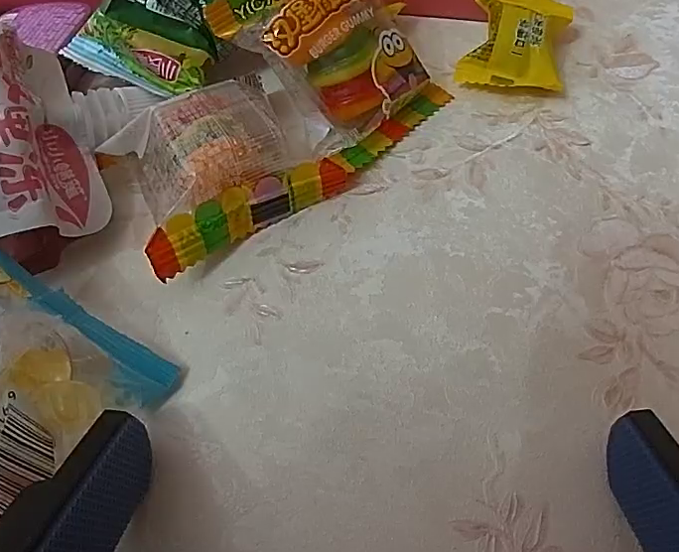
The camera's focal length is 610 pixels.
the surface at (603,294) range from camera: 133 mm.
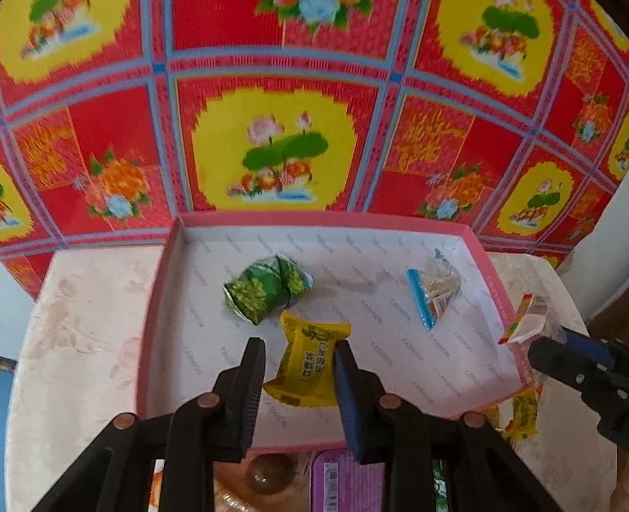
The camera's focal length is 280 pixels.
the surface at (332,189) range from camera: 220 mm.
